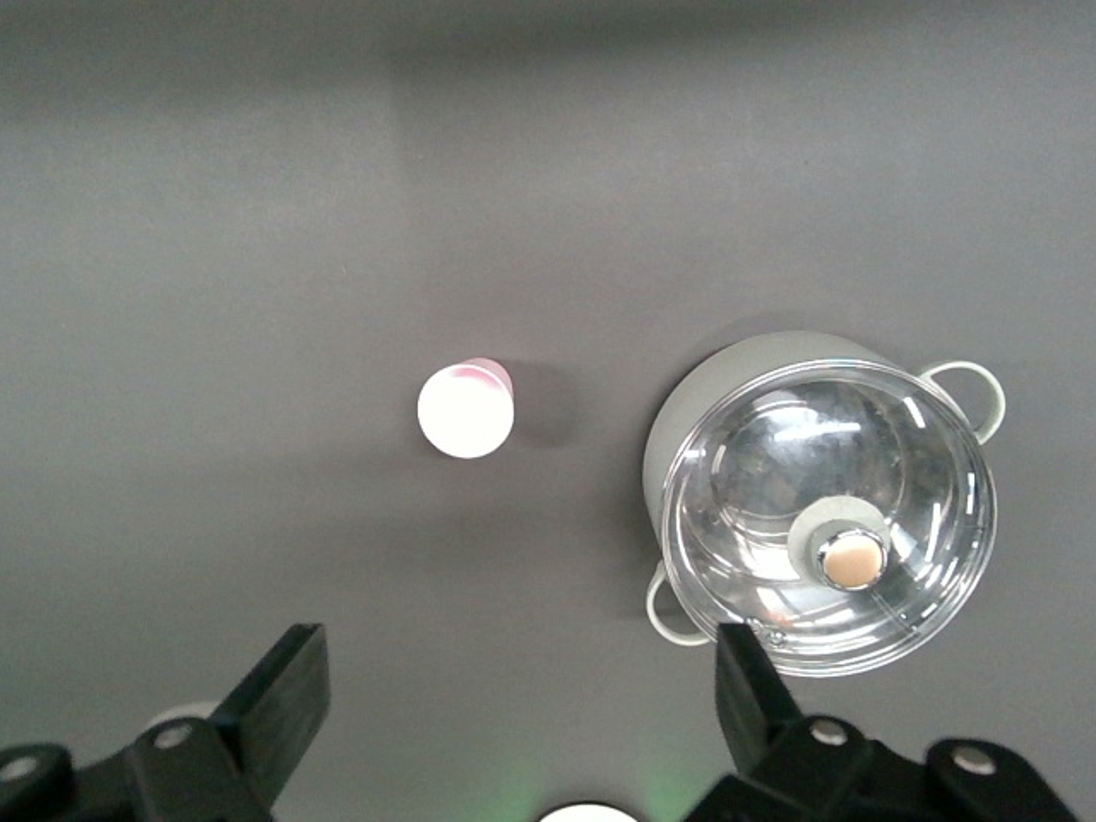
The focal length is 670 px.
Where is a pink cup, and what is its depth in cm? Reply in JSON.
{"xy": [463, 406], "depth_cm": 52.7}
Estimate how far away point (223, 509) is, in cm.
65.1
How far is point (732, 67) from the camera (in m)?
0.532
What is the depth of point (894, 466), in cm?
55.9
